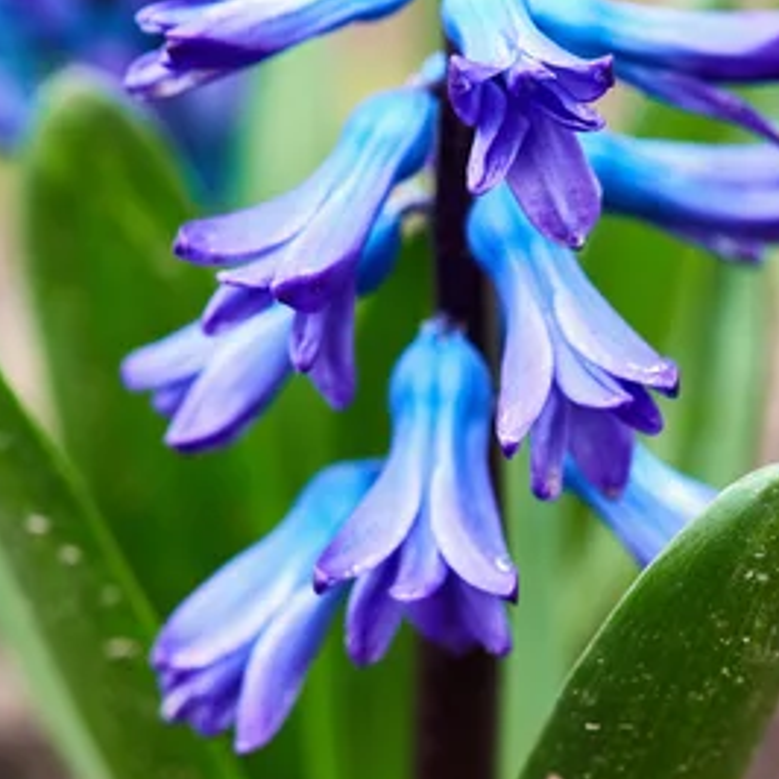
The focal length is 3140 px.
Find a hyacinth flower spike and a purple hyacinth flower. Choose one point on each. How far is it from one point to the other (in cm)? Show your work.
Hyacinth flower spike: pixel (487, 256), depth ≈ 27.5 cm
Purple hyacinth flower: pixel (429, 513), depth ≈ 27.3 cm
Offset in the image plane ≈ 2.3 cm
Depth offset = 27.5 - 27.3 = 0.2 cm
Total distance = √(offset in the image plane² + depth offset²) = √(2.3² + 0.2²) = 2.3 cm
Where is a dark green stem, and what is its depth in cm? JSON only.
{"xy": [458, 677], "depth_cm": 31.0}
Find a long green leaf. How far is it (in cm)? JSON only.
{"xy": [121, 701], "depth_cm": 30.5}
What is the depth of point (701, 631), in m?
0.270
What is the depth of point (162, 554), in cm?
34.3
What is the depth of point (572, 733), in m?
0.279
